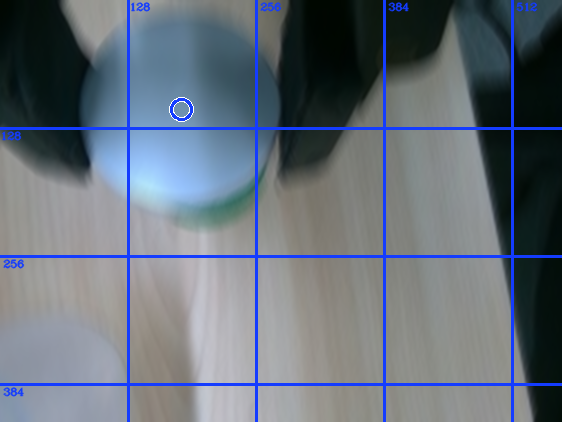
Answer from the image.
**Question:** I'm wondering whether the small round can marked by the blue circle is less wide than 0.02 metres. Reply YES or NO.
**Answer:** NO

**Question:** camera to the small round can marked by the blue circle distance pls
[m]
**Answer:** 0.090 metres

